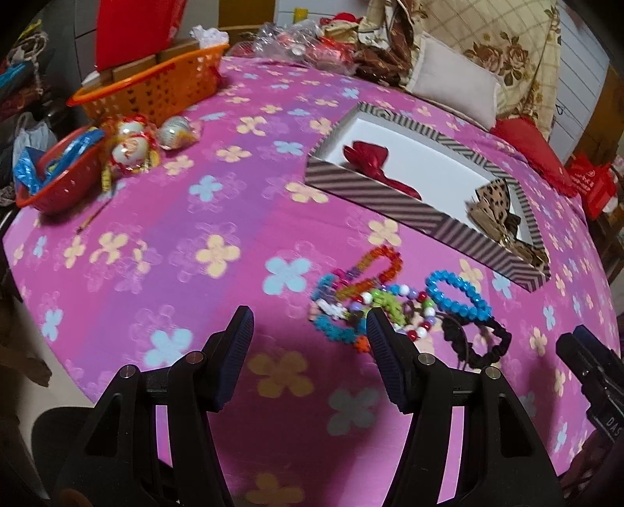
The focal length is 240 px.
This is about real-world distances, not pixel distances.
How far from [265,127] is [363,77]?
0.687 m

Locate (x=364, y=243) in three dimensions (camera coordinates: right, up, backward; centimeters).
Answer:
(5.1, 1.1, -21.9)

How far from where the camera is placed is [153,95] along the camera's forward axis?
10.06 inches

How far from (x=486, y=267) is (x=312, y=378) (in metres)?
0.228

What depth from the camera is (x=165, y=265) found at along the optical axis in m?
0.183

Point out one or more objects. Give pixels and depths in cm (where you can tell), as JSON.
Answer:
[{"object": "orange basket", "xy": [156, 86], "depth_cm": 24.9}, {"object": "striped box", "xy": [374, 203], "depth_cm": 23.3}, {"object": "black scrunchie", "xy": [484, 343], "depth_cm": 17.1}, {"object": "red bow", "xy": [374, 164], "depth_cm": 26.0}, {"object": "orange bead bracelet", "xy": [382, 261]}, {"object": "leopard-print bow", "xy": [495, 203], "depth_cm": 23.4}]

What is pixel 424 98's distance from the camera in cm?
69.3

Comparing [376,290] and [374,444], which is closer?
[374,444]

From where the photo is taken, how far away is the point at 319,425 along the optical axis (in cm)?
13.0

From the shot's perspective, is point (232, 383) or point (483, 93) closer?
point (232, 383)

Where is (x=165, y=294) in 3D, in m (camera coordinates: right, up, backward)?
(-0.115, -0.032, -0.168)

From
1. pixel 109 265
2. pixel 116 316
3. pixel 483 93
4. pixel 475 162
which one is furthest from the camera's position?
pixel 483 93

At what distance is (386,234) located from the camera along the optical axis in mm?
230

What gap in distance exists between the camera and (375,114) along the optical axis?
0.352 metres

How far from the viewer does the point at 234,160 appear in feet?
0.892

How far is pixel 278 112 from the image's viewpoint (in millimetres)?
363

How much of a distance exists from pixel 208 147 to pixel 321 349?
0.287m

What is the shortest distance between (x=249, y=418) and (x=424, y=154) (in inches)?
16.07
